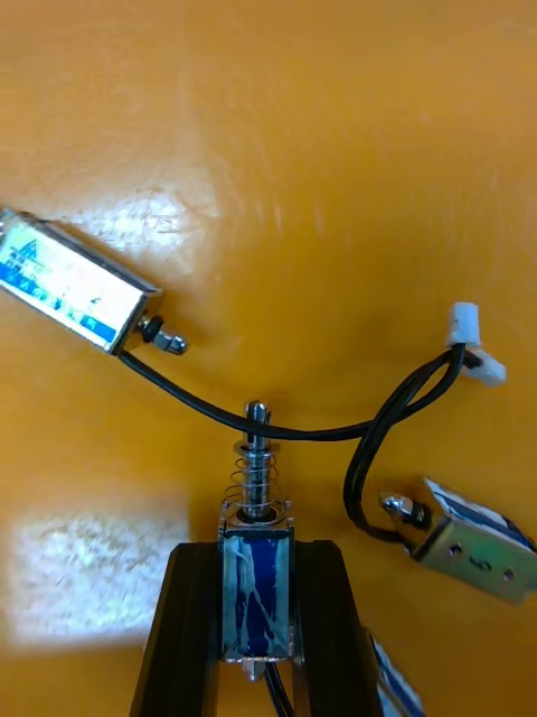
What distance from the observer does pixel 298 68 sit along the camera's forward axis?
0.088 m

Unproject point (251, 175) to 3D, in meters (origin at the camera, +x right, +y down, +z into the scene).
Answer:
(-0.001, -0.036, 0.092)

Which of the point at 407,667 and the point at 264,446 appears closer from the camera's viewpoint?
the point at 264,446

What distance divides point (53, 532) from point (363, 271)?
98 mm

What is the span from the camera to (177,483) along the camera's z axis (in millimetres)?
107

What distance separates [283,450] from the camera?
106mm

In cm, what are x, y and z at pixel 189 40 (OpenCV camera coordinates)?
(-1.3, -6.1, 8.6)

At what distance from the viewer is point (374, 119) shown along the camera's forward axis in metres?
0.090

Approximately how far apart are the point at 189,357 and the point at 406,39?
0.079m

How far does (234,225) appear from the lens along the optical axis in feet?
0.308

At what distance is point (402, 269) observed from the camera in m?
0.097

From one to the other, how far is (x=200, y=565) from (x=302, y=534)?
0.031 meters

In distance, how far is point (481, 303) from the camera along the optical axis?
0.099m

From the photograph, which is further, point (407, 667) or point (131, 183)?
point (407, 667)

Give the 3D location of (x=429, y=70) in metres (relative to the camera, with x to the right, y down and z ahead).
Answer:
(0.035, -0.056, 0.088)

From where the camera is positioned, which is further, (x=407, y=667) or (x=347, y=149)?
(x=407, y=667)

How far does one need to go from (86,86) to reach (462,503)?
12.4cm

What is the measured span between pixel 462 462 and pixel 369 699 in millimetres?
60

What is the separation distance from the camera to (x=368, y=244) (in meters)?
0.096

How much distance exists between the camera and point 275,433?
0.095 metres
